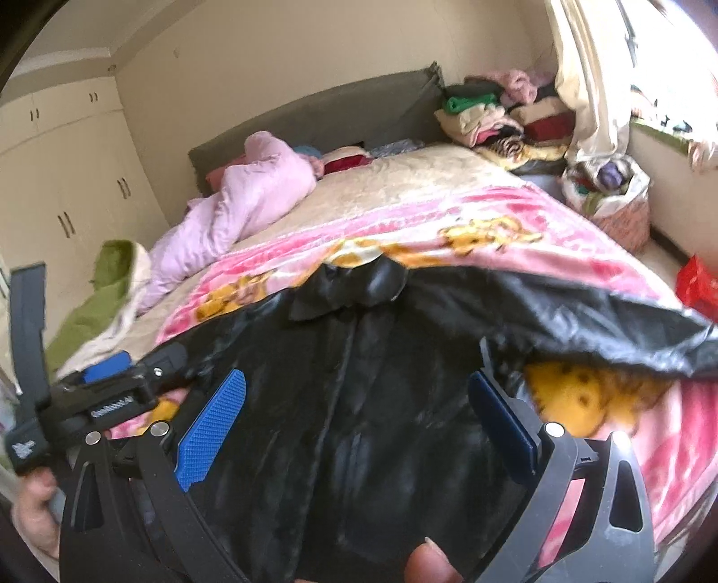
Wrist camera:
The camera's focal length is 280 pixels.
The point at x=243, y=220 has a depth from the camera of 97.8cm.
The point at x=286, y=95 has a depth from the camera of 176.5cm.
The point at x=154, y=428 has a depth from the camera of 6.3cm.
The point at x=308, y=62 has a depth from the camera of 159.0cm.
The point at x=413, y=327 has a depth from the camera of 36.4cm.
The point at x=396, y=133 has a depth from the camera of 175.8cm.
